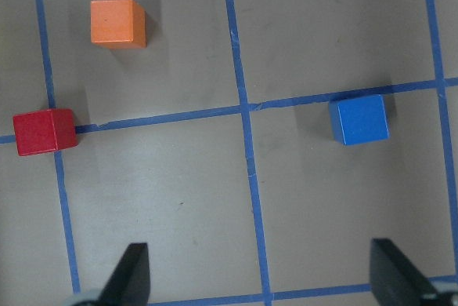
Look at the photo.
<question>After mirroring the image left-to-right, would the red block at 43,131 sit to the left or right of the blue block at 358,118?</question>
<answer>right</answer>
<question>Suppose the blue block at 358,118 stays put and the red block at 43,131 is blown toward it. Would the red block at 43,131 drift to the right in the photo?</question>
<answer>yes</answer>
